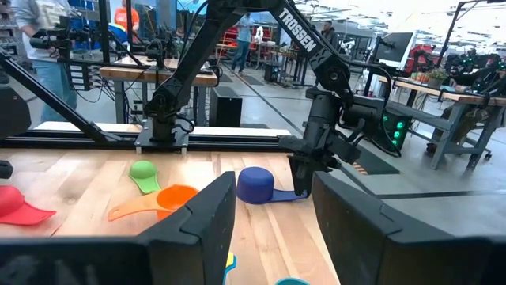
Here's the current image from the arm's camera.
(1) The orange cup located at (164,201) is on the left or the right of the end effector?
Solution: Left
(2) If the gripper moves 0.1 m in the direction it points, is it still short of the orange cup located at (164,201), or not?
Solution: Yes
